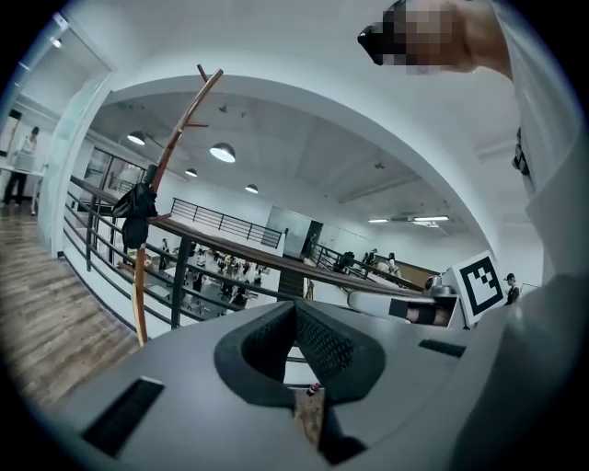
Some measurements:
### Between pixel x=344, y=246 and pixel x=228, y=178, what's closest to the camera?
pixel x=228, y=178

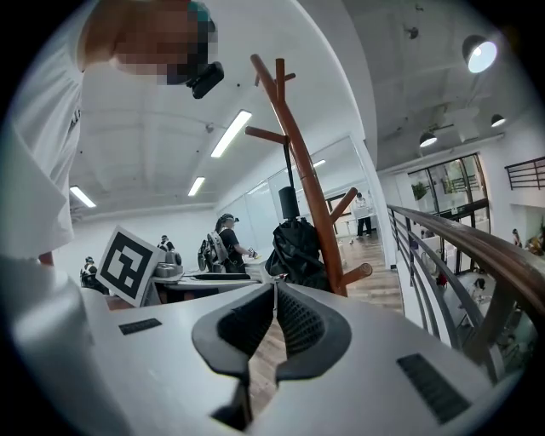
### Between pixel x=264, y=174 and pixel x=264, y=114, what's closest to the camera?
pixel x=264, y=114

